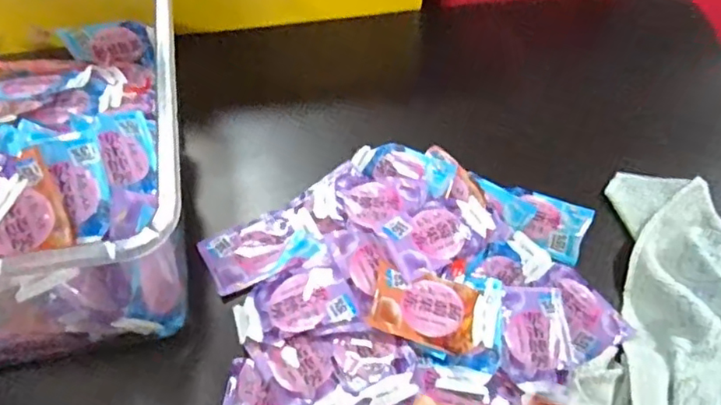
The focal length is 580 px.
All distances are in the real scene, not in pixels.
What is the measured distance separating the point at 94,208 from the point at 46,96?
0.415 ft

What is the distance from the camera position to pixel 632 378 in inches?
13.70

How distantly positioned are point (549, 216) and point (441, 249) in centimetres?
9.2

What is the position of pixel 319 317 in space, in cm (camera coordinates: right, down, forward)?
(-2.6, 7.2, 36.7)

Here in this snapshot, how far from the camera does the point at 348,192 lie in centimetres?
41.5

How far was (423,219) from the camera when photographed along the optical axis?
15.75 inches

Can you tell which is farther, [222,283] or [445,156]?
[445,156]

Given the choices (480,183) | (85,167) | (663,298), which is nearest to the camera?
(85,167)

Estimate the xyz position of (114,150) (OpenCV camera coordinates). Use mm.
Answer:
(-150, -31, 355)

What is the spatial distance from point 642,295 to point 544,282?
0.06 metres

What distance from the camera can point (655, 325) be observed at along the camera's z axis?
380 mm

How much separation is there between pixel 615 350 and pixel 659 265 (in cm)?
7.3

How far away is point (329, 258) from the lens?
38.9 cm

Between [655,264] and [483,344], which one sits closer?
[483,344]

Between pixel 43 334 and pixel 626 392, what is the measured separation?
33.6 cm

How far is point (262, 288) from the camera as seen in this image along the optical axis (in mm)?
384

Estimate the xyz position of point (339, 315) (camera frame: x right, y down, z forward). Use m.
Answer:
(-0.013, 0.071, 0.368)

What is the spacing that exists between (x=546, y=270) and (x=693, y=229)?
112 millimetres

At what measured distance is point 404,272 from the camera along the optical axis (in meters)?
0.38

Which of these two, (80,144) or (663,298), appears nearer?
(80,144)

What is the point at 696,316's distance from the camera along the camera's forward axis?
1.213 ft

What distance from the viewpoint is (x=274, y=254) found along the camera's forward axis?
0.40 m

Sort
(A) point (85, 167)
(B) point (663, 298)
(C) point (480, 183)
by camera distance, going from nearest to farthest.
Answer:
(A) point (85, 167), (B) point (663, 298), (C) point (480, 183)
